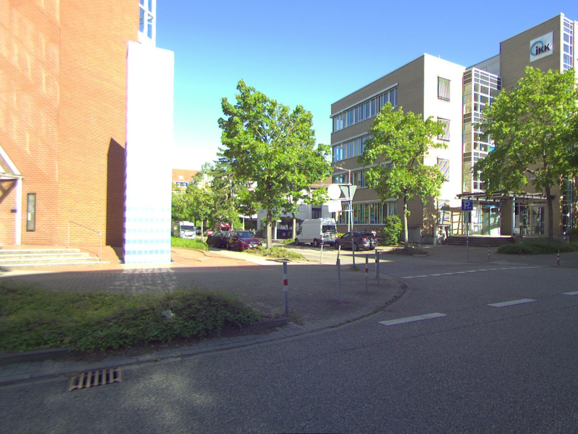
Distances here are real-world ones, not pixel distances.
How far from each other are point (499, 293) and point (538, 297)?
2.59ft

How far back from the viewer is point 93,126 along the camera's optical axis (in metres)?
18.3

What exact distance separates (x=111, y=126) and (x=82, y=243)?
660 cm

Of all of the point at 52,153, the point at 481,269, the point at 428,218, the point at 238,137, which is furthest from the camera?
the point at 428,218

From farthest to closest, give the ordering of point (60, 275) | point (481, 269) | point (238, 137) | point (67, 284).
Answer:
point (238, 137), point (481, 269), point (60, 275), point (67, 284)

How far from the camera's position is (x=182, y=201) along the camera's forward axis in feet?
167

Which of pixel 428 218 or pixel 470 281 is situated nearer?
pixel 470 281

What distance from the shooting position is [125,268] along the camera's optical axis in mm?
11348

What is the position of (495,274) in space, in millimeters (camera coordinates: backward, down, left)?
(-11371, 1835, -6866)

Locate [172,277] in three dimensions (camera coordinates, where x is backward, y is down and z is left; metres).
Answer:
(-9.85, 1.58, 3.14)

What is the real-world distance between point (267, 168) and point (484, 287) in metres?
13.1

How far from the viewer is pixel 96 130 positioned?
18.5 metres

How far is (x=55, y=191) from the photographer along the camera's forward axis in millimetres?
16458

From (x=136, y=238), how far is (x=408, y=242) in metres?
20.3

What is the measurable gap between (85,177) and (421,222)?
25.8 meters

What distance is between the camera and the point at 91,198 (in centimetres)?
1823

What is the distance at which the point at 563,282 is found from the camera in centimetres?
968

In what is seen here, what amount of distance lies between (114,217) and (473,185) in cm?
3097

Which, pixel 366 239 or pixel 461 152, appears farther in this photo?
pixel 461 152

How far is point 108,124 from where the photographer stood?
1923cm

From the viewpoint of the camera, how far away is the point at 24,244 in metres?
14.4

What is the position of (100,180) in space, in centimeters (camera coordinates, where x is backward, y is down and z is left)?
(-1871, -178, 953)

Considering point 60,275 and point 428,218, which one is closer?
point 60,275
